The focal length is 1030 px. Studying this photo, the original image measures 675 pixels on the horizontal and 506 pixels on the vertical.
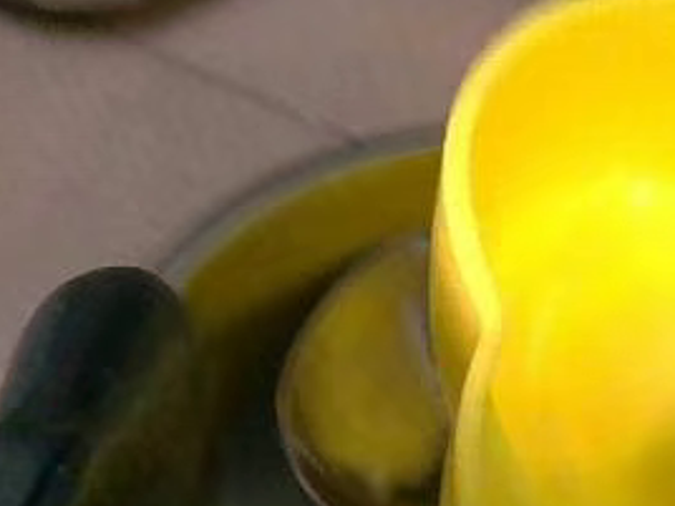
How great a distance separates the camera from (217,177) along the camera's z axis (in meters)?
0.223

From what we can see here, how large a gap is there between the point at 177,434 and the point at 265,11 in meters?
0.204

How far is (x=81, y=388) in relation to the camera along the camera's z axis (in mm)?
79

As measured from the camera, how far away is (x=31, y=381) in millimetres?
80

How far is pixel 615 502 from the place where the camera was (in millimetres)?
127

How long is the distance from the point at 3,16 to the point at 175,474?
205mm

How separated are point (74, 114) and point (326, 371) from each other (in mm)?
110

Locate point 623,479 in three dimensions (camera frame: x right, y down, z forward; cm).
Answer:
(3.8, 3.0, 13.0)

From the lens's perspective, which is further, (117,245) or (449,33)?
(449,33)

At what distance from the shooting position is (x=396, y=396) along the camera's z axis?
154 millimetres

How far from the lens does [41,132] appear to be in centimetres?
23.2

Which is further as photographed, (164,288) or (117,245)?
(117,245)

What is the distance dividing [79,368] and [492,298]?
46mm

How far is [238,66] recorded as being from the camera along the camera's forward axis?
0.256 m

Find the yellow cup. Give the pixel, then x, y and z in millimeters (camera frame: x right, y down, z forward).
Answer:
(648,328), at (46, 11, 147)

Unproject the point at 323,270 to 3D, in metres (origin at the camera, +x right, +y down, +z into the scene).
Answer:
(-0.002, 0.003, 0.182)

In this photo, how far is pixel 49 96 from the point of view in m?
0.241
